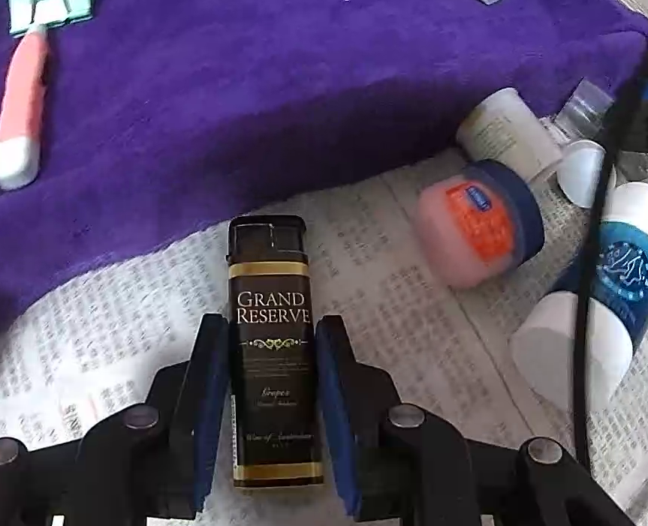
Between the spot at (x=212, y=382) and the spot at (x=105, y=90), the one closer to the camera is the spot at (x=212, y=382).
The distance from the camera to the spot at (x=337, y=407) is 9.0 centimeters.
The depth of the spot at (x=210, y=377) is 9.3 centimeters.
The depth of the spot at (x=46, y=121) is 14.5 centimeters.
From the lens, the spot at (x=305, y=253) is about 13.3 centimeters away.
The spot at (x=337, y=407) and the spot at (x=105, y=90) are 14.4 centimeters apart.
The range from the camera to the spot at (x=417, y=280) is 14.2 centimeters.
